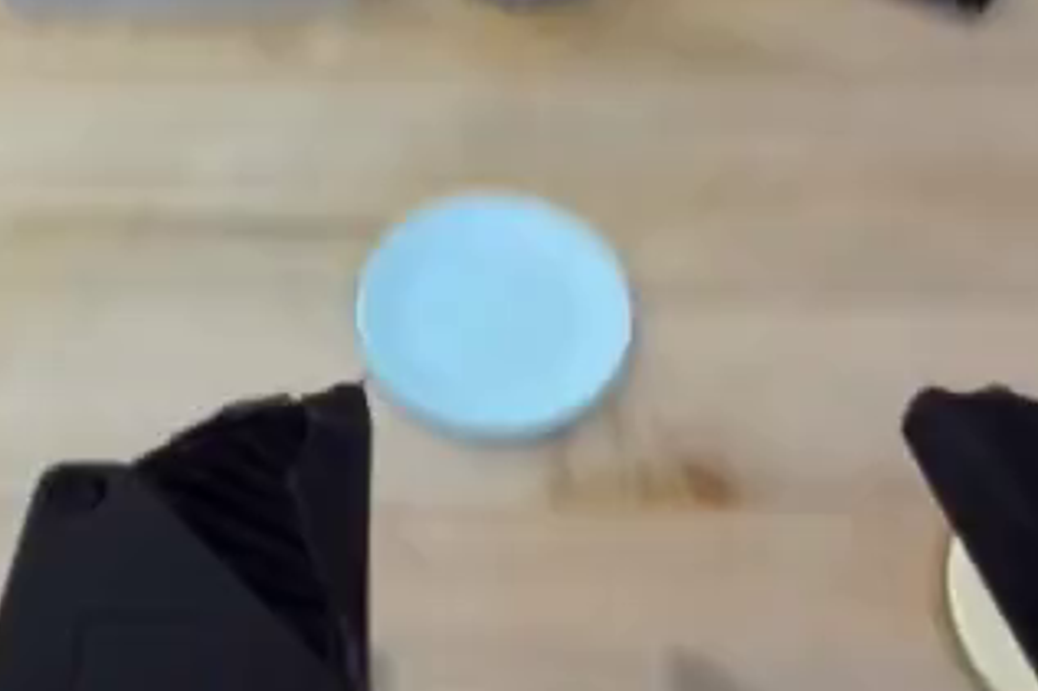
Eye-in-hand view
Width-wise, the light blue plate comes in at 11.5 cm.
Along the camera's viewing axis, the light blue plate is 50.4 cm out.
